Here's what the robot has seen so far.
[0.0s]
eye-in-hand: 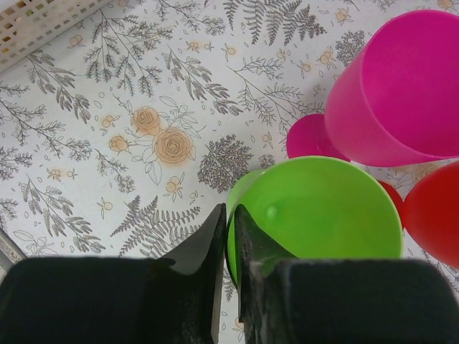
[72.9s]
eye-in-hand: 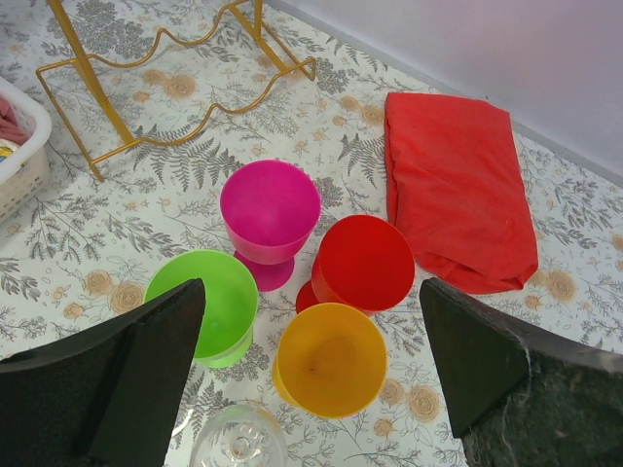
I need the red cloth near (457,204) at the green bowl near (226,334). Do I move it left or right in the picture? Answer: left
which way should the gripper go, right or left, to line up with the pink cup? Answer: left
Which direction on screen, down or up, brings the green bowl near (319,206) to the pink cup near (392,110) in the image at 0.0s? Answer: up
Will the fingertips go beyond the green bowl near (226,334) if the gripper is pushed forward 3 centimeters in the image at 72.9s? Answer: no
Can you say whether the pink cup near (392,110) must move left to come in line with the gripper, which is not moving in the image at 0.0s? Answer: yes
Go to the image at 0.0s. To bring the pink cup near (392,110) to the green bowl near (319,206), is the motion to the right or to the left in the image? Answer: left
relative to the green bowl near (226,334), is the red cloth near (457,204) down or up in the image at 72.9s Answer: up
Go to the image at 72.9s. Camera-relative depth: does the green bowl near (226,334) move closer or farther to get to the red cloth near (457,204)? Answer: farther
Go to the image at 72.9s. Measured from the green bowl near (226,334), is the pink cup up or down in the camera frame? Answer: up
